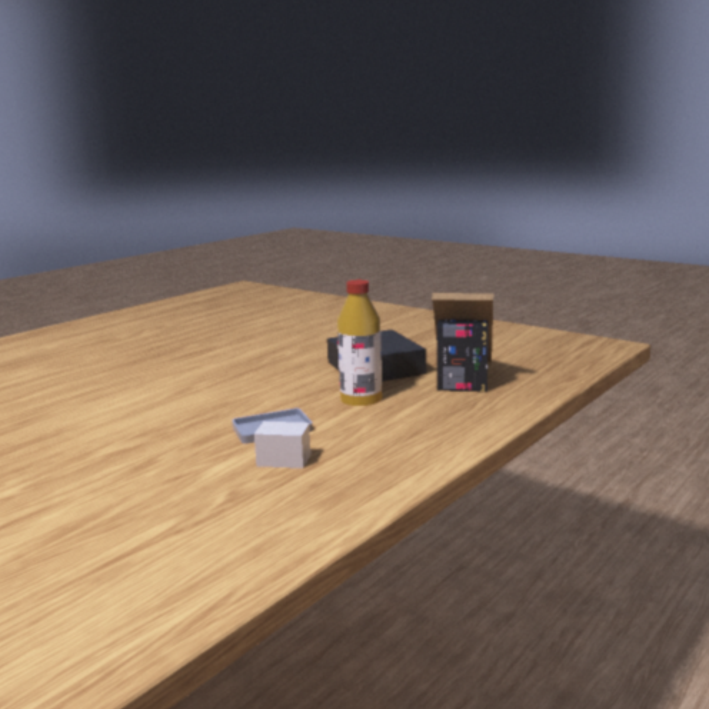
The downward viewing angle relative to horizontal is 17 deg.
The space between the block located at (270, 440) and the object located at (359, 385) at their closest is 0.161 metres.
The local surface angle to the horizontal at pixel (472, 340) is 90 deg.
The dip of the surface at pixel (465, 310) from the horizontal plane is 45 deg.
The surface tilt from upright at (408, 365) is 0 deg.
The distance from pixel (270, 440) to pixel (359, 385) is 0.207 metres.
